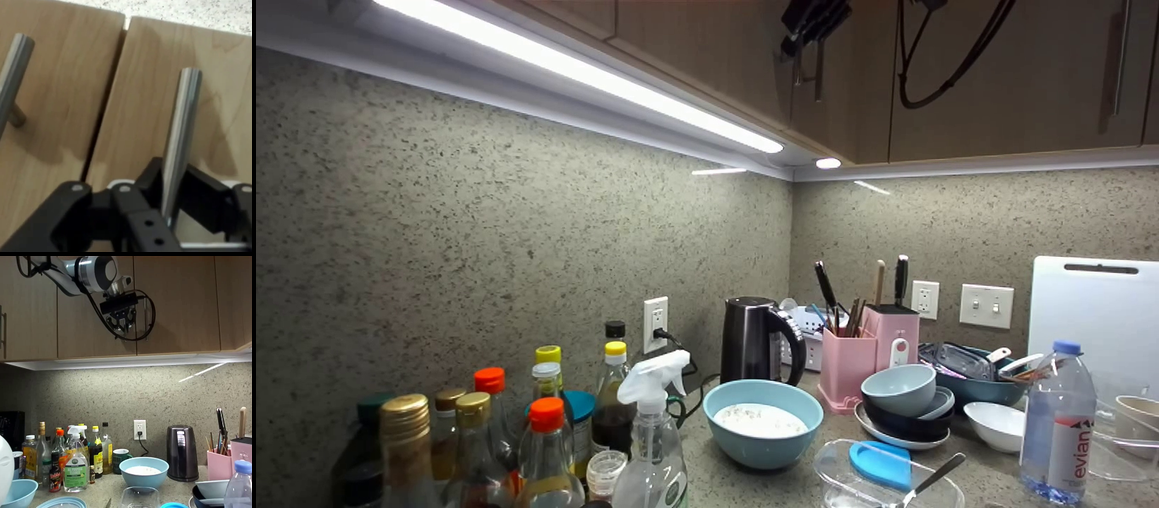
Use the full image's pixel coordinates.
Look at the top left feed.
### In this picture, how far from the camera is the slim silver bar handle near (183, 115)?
roughly 14.9 centimeters

